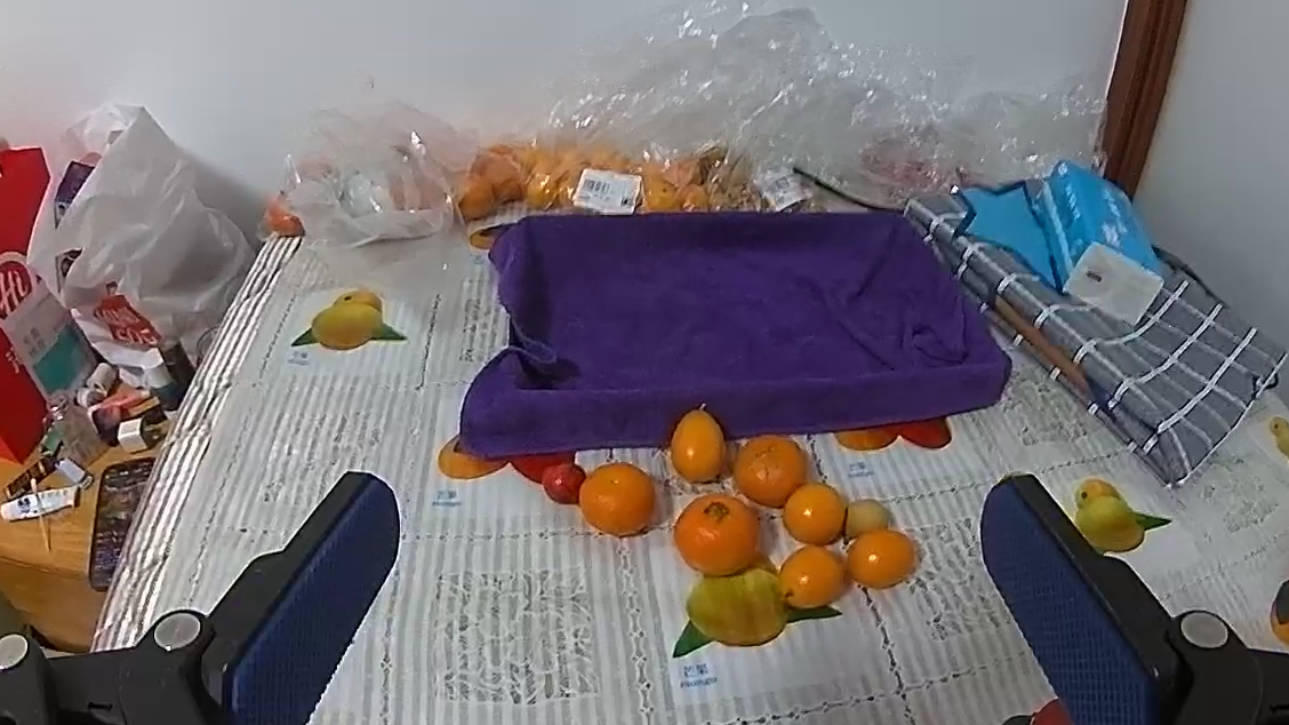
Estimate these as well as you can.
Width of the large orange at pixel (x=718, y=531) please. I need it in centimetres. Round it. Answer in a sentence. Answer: The physical width of the large orange at pixel (x=718, y=531) comes out to 4 centimetres.
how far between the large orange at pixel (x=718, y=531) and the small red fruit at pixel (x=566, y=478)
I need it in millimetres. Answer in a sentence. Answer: As the crow flies, the large orange at pixel (x=718, y=531) to the small red fruit at pixel (x=566, y=478) is 93 millimetres.
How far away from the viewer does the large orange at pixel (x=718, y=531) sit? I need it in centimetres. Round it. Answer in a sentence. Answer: The range from the camera to the large orange at pixel (x=718, y=531) is 33 centimetres.
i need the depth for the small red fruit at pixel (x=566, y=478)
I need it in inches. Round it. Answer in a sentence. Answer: The small red fruit at pixel (x=566, y=478) sits 15 inches from the camera.
